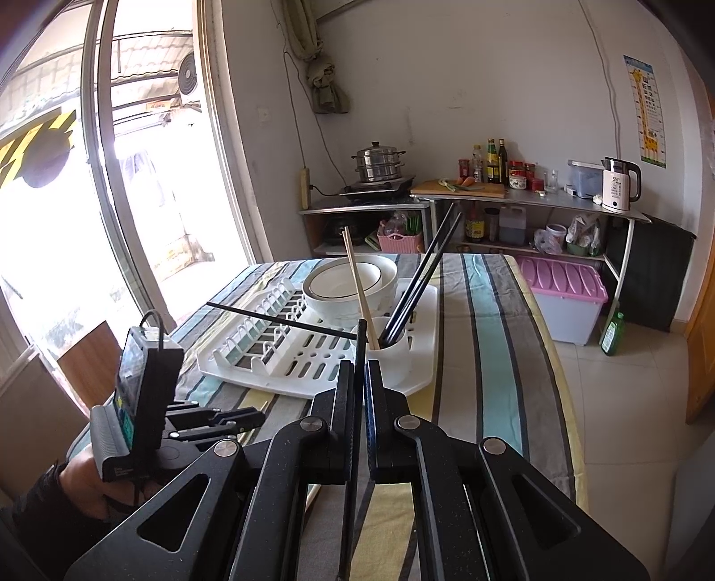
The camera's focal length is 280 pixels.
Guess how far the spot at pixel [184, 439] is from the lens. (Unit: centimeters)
Approximately 16.8 cm
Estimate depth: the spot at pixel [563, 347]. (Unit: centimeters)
Approximately 111.3 cm
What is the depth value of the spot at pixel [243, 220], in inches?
Approximately 50.7 in
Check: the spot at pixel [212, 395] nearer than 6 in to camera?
Nope
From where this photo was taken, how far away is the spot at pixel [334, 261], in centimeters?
Approximately 49.9 cm
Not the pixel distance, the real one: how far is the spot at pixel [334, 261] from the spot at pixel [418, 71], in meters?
Approximately 1.494 m
